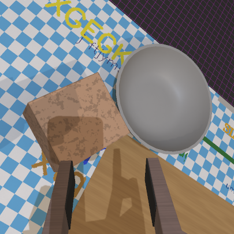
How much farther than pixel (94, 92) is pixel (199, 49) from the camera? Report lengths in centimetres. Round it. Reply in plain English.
by 99 cm
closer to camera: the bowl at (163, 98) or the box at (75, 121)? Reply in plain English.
The box, by the look of it.
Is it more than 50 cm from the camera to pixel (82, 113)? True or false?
False
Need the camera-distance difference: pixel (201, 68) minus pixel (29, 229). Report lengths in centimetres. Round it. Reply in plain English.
Close to 98 cm.
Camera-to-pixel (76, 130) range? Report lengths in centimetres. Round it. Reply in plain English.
Pixel (76, 130) sits about 22 cm away.
